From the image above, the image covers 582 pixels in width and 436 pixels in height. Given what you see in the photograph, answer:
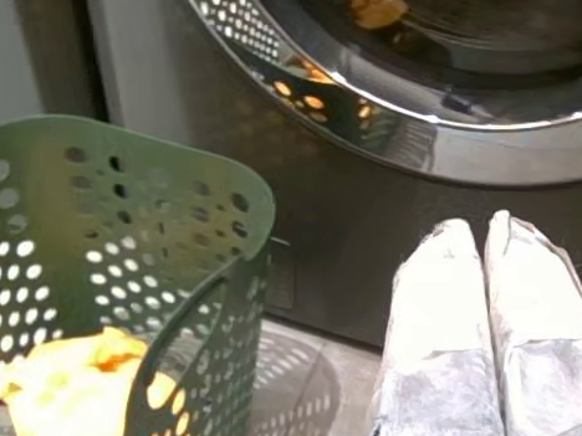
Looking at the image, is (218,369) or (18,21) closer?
(218,369)

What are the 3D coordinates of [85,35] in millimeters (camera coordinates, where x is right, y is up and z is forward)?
(-196, 176, 836)

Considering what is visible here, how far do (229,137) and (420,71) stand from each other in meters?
0.209

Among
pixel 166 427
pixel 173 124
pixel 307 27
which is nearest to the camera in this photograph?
pixel 166 427

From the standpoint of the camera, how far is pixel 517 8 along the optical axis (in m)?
0.587

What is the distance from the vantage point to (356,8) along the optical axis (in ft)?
2.102

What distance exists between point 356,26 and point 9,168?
0.319 meters

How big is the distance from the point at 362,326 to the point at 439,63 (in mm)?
342

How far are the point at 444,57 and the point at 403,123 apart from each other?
0.215 ft

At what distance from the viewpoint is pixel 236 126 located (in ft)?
2.517

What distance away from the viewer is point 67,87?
34.35 inches

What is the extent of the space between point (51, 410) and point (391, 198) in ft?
1.151

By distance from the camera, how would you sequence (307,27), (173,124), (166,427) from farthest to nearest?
(173,124) > (307,27) > (166,427)

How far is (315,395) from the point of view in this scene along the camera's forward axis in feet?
2.840

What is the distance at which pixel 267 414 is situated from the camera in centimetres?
84.8

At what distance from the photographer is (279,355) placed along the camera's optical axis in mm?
900

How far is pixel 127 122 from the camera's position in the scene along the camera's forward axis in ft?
2.750

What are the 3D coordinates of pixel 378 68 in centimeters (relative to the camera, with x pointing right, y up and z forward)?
(7.2, 12.2, 66.4)

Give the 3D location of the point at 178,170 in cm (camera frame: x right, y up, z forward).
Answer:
(-9.4, 4.0, 71.8)

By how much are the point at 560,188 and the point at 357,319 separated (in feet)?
0.986

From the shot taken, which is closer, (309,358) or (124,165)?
(124,165)

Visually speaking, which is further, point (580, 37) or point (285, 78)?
point (285, 78)

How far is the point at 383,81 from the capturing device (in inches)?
26.10
